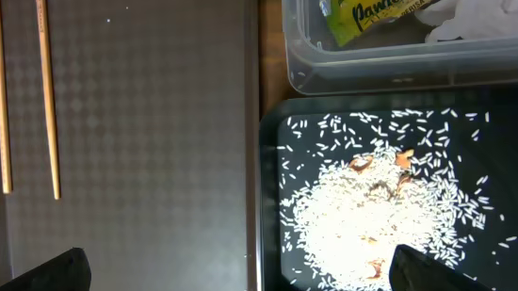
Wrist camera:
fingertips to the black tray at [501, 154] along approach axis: 13 cm
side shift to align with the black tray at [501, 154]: 20 cm right
